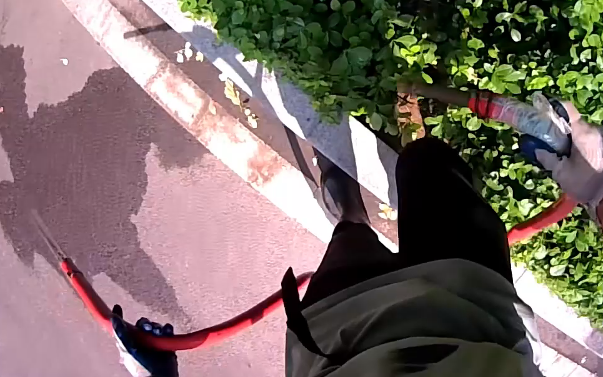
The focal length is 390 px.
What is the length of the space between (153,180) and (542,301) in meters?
1.462

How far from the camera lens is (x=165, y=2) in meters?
1.126

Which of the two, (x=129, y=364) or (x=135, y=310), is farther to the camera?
(x=135, y=310)

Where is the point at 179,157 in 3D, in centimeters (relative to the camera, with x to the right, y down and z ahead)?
(-44.5, -10.2, 133.2)

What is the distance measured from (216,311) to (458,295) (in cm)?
116.6

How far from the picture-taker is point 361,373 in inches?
13.06

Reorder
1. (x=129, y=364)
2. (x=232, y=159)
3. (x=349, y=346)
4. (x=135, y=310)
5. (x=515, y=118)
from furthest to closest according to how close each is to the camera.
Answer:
1. (x=135, y=310)
2. (x=232, y=159)
3. (x=129, y=364)
4. (x=349, y=346)
5. (x=515, y=118)

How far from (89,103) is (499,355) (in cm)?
153.3

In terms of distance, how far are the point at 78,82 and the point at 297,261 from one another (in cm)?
111.4

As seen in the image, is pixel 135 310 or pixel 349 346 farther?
pixel 135 310

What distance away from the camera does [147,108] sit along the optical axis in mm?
1307

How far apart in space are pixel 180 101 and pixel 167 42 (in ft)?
0.708

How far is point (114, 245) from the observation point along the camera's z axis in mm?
1409

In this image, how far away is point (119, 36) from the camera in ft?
4.171

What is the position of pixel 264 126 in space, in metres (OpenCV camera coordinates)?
(-0.126, -0.200, 1.274)

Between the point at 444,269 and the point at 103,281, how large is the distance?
4.813ft

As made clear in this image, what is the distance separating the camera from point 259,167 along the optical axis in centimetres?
129.8

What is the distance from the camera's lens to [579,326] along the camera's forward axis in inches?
45.35

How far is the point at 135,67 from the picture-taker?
4.231ft

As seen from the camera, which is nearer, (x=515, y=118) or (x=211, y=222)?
(x=515, y=118)

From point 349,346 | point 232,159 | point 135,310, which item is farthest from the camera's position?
point 135,310

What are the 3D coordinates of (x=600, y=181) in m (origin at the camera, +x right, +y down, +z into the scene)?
(0.309, -0.002, 0.314)

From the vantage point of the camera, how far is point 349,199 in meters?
1.239
